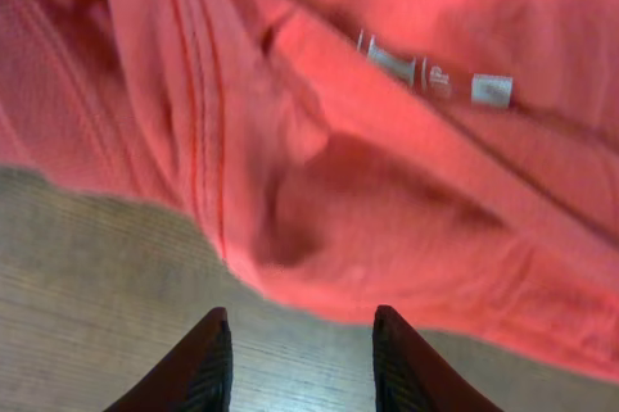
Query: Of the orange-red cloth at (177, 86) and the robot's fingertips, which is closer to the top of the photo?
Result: the orange-red cloth at (177, 86)
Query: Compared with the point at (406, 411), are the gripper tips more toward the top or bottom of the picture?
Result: top
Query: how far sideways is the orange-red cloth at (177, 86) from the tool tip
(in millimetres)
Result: left: 39 mm
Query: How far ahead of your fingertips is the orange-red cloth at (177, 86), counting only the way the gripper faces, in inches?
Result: 2.3 in
